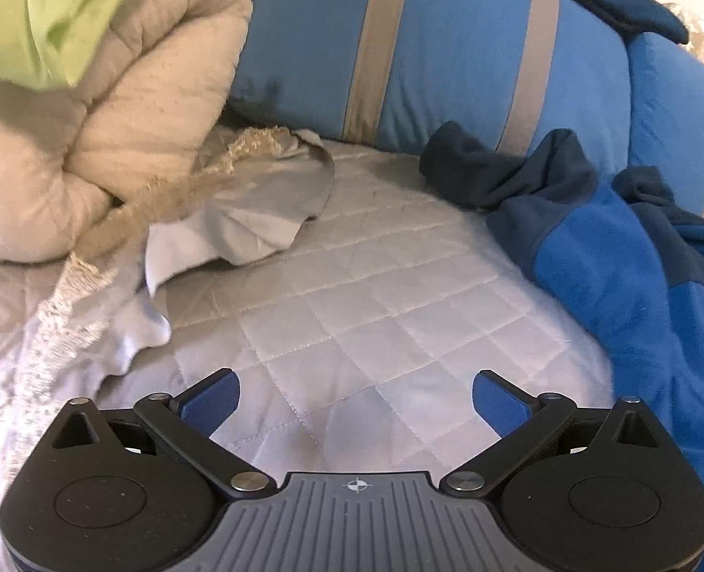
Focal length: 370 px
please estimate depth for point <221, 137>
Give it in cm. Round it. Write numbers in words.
Forty-three centimetres
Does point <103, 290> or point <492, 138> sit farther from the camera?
Point <492, 138>
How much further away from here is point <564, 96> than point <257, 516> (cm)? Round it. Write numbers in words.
Thirty-three centimetres
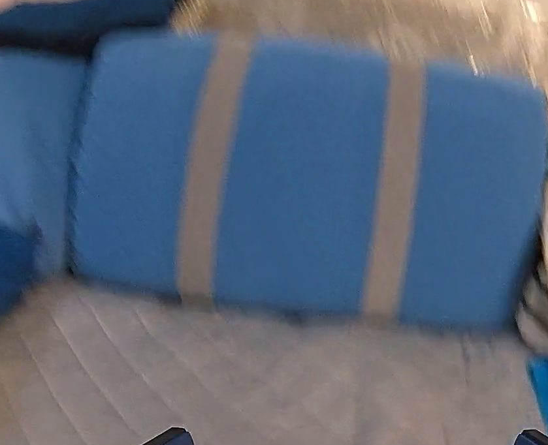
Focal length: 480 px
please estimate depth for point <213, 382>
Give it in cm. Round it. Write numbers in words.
Forty-seven centimetres
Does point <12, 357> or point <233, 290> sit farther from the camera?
Point <233, 290>
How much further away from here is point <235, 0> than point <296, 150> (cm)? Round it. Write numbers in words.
Eleven centimetres
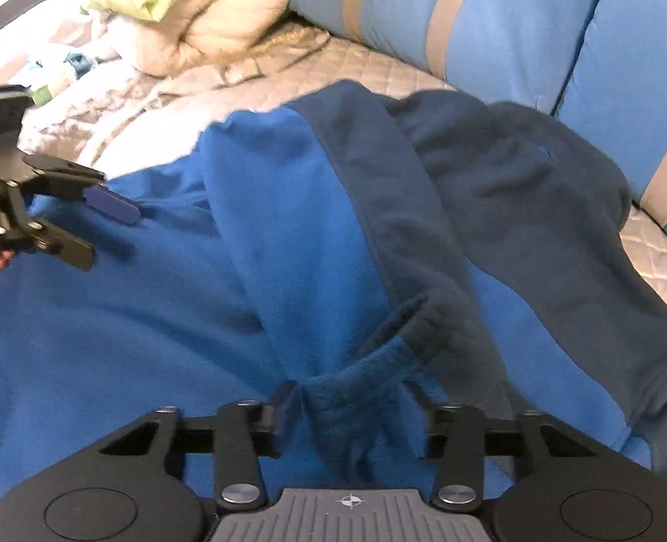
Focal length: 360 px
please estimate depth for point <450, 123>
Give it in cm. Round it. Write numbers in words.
Thirty-four centimetres
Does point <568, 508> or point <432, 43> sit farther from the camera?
Point <432, 43>
